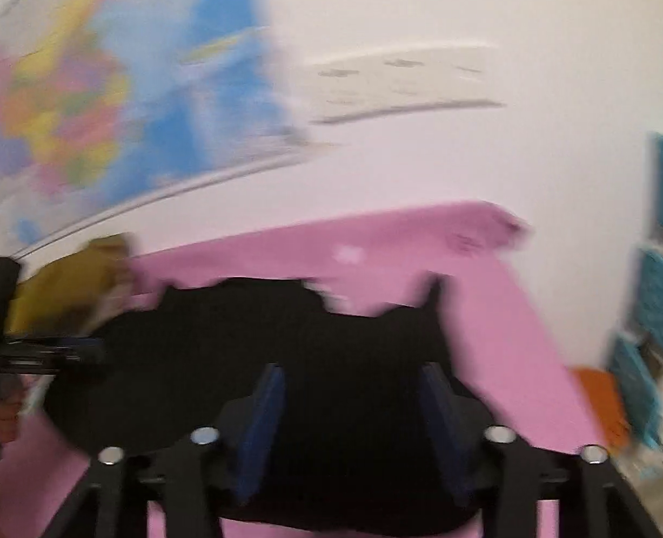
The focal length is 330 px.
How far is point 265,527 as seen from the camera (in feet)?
0.51

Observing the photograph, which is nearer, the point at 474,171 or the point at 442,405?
the point at 442,405

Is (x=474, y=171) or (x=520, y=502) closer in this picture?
(x=520, y=502)

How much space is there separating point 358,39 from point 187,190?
1.120ft

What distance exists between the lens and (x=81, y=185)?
50.0cm

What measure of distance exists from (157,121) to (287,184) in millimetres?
242

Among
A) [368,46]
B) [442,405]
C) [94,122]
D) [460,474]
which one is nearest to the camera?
[460,474]

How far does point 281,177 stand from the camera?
1.544 feet

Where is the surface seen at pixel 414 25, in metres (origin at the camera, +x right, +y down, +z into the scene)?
(0.103, -0.326, 0.345)

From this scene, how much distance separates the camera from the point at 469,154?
1.384 feet

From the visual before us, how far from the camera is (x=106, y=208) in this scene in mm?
519

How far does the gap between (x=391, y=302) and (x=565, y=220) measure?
35.0 centimetres

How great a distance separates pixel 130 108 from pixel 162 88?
7.2 cm

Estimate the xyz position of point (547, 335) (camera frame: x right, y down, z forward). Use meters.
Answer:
(0.185, 0.055, 0.240)

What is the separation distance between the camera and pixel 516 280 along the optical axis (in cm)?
32.4

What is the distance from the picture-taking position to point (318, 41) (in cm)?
37.2

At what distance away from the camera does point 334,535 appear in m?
0.15

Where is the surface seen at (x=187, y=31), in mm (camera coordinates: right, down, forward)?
(-218, -356, 367)

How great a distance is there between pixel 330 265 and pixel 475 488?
1.432 feet

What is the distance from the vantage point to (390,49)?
36.7 cm

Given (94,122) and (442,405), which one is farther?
(94,122)

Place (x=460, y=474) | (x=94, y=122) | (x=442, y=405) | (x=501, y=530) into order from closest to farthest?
1. (x=501, y=530)
2. (x=460, y=474)
3. (x=442, y=405)
4. (x=94, y=122)

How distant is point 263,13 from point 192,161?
0.25 metres
